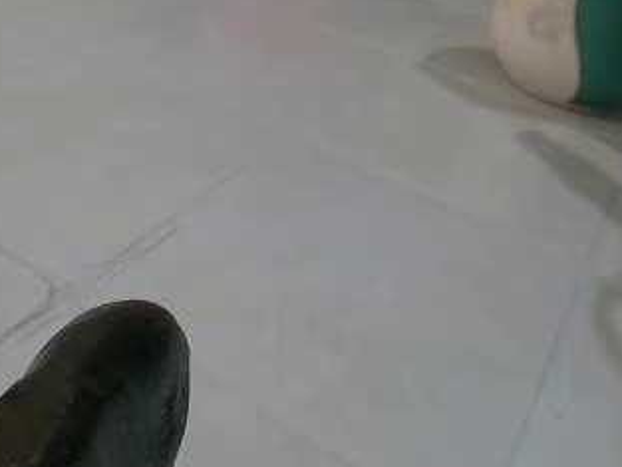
Query: What's the length of the vector from the spot at pixel (22, 297) to the spot at pixel (74, 122)?
1. 2.2cm
2. 4.6cm
3. 9.8cm
4. 1.0cm
Result: 3
Query: Please compute the straight-line distance between the spot at pixel (330, 462) and the spot at pixel (380, 223).
1. 9.8cm
2. 17.3cm
3. 3.2cm
4. 5.6cm
Result: 1
Query: Tell me the distance from the camera to the spot at pixel (585, 205).
1. 12.6cm
2. 27.2cm
Result: 2
Query: Compute the norm of the vector from the spot at pixel (330, 154) to the spot at pixel (585, 205).
1. 5.1cm
2. 8.9cm
Result: 2
Query: Does the spot at pixel (549, 201) appear deeper in the image than the spot at pixel (330, 462)?
1. No
2. Yes
Result: 2
Query: How much farther from the camera is the spot at pixel (330, 154) than the spot at pixel (22, 297)?
1. 15.9cm
2. 8.5cm
Result: 2
Query: How far from the camera would you say the spot at pixel (380, 223) is?
1. 24.5cm
2. 47.4cm
3. 91.8cm
Result: 1
Query: Depth to the spot at pixel (74, 122), please.
1. 27.9cm
2. 41.6cm
3. 92.6cm
4. 62.1cm
Result: 1
